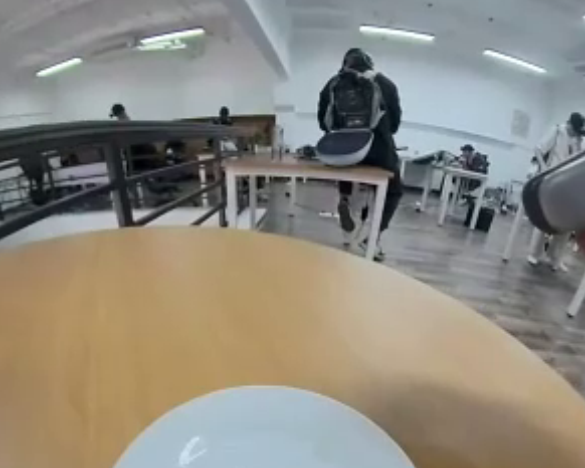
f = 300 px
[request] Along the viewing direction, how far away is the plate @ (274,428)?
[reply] 13.8 cm
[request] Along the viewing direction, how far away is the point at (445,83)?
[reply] 522.3 cm
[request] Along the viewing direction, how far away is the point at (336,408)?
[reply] 15.2 cm
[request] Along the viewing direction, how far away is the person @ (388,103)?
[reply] 202.6 cm
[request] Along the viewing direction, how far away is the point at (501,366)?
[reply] 21.5 cm
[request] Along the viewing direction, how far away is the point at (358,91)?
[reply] 196.2 cm
